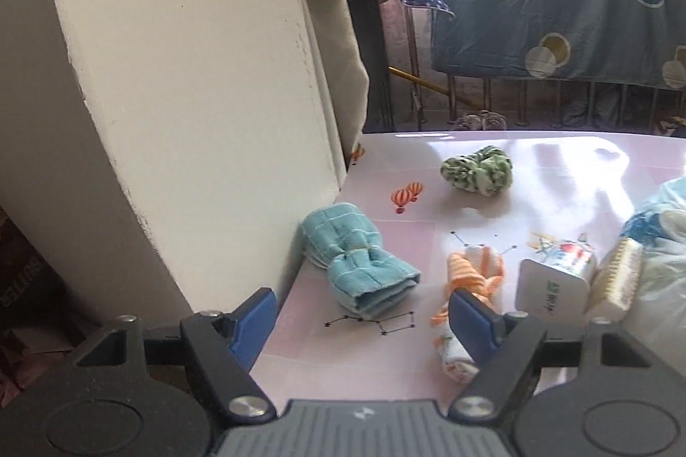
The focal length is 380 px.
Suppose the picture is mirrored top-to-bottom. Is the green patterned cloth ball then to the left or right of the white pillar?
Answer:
right
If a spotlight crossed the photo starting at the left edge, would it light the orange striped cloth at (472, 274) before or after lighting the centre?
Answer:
after
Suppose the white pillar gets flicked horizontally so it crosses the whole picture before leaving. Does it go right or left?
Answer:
right
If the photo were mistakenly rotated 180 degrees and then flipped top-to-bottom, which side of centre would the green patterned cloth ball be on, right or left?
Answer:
left
